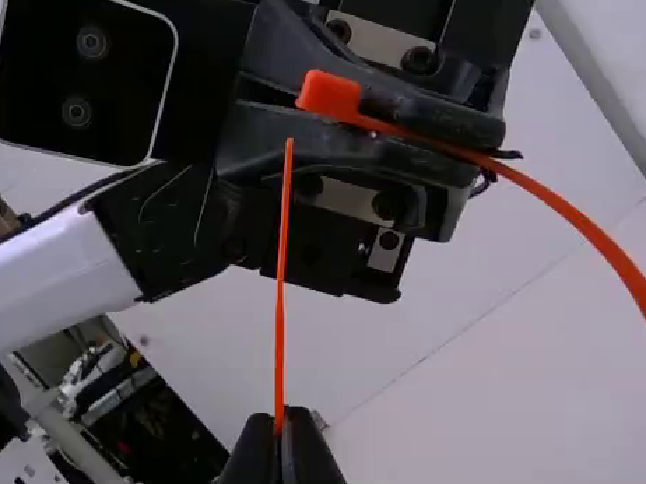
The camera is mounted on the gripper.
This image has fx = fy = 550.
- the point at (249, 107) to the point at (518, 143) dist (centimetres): 76.9
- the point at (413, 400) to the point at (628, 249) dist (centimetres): 36.3
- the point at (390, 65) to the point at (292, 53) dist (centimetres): 3.2
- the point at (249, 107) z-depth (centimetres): 13.6
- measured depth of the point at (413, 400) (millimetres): 802
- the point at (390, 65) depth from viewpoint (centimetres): 13.8
